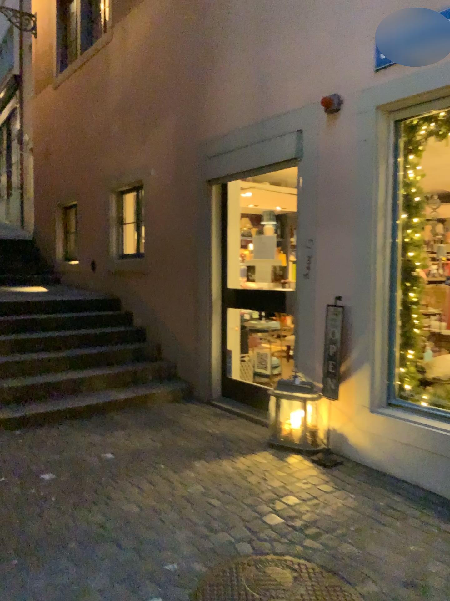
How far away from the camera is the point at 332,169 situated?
3.62m

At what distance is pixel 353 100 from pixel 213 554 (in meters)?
2.93

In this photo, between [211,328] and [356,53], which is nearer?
[356,53]

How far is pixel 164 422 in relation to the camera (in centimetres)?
423

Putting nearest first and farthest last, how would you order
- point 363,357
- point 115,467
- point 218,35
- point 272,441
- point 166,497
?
point 166,497 → point 115,467 → point 363,357 → point 272,441 → point 218,35

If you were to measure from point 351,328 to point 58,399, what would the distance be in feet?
8.57

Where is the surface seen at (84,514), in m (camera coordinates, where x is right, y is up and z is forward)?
(-0.74, -1.16, 2.64)

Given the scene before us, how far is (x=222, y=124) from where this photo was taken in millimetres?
4633

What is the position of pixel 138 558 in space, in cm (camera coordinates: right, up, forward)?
(-39, -119, 225)

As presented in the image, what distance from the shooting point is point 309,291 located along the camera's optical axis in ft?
12.6

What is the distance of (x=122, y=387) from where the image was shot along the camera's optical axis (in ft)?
15.9

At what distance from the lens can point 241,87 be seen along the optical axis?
440 cm

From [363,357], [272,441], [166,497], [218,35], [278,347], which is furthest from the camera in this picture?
[218,35]

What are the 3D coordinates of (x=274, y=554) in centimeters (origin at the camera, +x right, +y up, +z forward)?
(23, -121, 233)

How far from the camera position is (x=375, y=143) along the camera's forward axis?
3.34 m

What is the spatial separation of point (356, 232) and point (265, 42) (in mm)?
1883

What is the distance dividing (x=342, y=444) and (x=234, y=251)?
77.8 inches

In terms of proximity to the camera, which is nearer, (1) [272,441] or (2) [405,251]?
(2) [405,251]

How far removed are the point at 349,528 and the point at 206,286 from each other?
272 cm

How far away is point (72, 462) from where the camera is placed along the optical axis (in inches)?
131

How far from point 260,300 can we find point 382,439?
1.64m

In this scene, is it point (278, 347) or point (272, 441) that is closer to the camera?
point (272, 441)

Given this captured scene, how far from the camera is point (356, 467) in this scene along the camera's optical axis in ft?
11.2
